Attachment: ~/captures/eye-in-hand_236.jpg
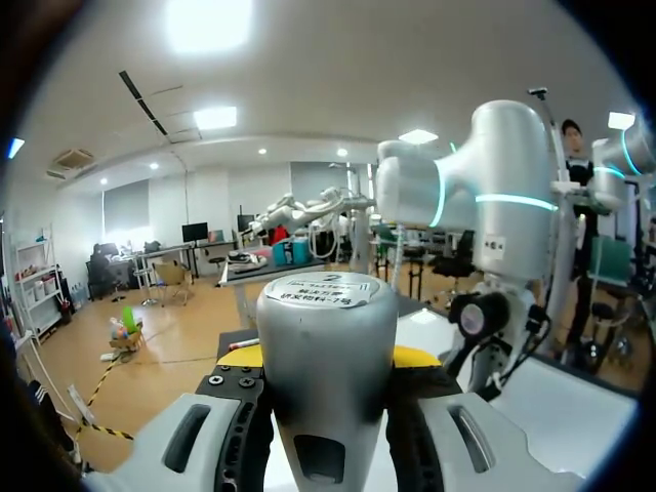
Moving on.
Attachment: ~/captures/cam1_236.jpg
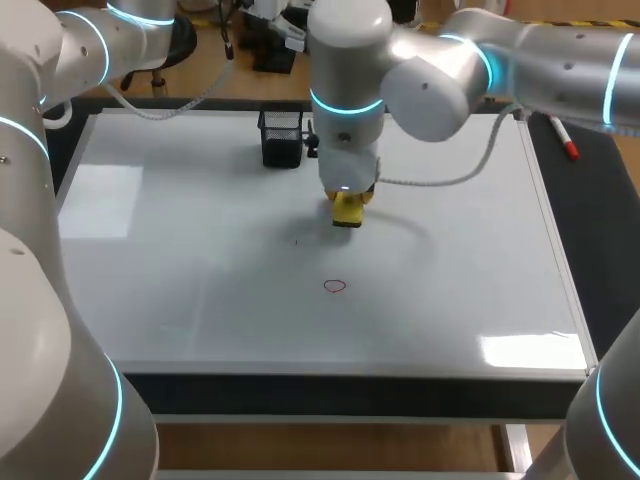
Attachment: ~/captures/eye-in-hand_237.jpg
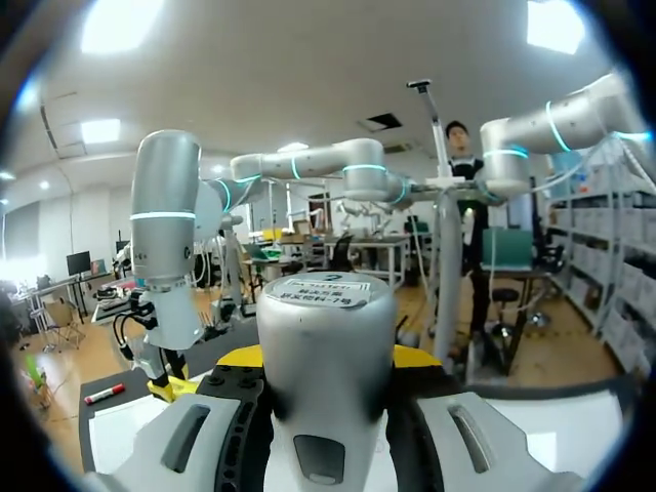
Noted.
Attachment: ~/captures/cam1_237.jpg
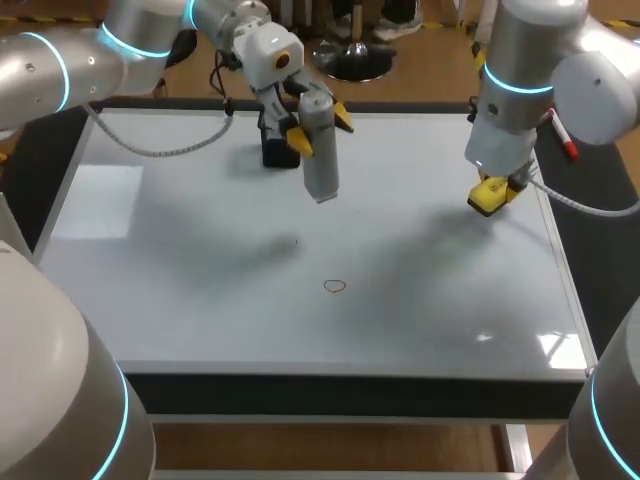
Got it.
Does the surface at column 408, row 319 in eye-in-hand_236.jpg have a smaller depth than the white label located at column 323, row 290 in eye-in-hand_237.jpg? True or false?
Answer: false
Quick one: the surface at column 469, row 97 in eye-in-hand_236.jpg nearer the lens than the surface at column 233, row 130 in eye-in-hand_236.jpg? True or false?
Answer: true
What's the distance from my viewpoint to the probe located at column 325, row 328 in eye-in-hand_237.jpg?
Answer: 0.06 m
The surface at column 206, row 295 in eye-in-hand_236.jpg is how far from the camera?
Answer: 3.10 m
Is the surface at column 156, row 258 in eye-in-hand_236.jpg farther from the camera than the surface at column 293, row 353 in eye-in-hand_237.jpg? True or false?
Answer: true
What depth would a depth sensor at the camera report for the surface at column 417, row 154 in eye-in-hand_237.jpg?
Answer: 4.26 m
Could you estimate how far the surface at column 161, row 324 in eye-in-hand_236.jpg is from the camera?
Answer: 2.02 m
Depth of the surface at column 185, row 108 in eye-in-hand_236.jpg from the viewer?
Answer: 1.74 m
